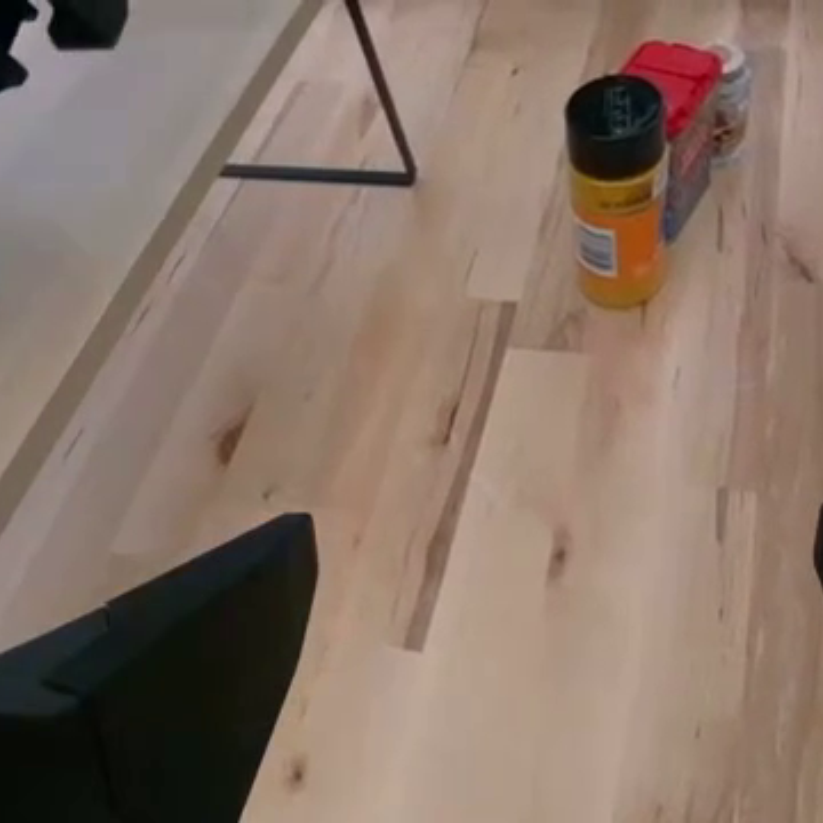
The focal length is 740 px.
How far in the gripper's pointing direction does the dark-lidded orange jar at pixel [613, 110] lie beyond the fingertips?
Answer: The approach depth from the fingertips to the dark-lidded orange jar at pixel [613, 110] is about 25.0 cm.
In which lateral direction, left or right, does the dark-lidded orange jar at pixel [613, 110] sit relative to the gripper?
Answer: Aligning the TCP with the dark-lidded orange jar at pixel [613, 110] requires a shift to the right.
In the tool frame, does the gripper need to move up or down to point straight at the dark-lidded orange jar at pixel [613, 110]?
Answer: To aim directly at the dark-lidded orange jar at pixel [613, 110], the end effector must shift, in its own frame, up.
